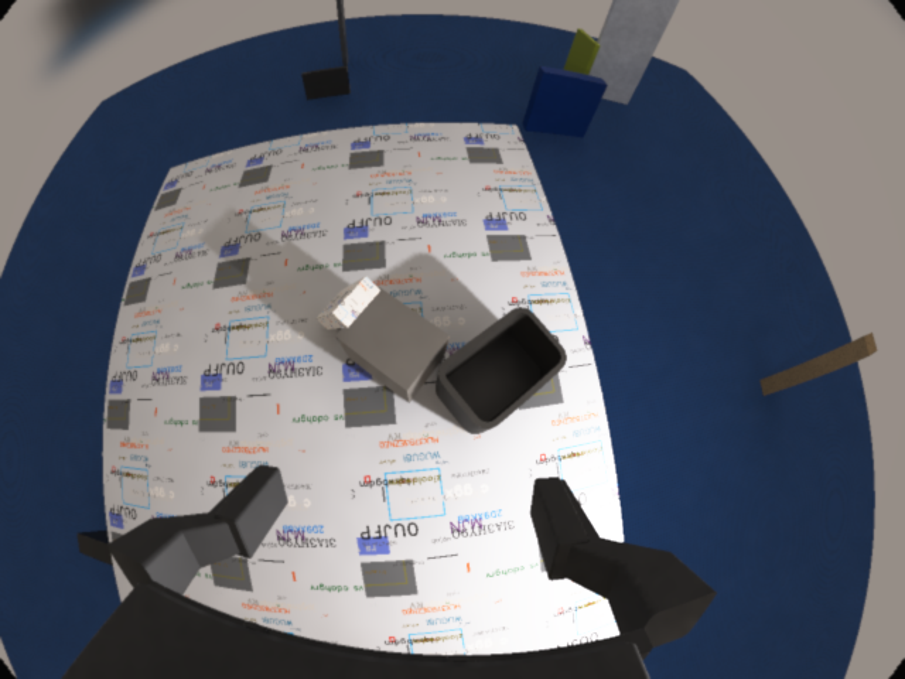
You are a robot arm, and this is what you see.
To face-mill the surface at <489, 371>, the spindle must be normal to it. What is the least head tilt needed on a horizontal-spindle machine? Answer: 90°
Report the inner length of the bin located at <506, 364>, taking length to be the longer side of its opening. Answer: 11.6 cm
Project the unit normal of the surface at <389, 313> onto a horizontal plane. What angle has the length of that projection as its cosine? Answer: 90°
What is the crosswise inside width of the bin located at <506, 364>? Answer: 7.1 cm
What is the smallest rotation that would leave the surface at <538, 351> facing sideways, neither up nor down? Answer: 0°
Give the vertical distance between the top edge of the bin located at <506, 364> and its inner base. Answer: 6.9 cm
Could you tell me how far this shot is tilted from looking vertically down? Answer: 21°
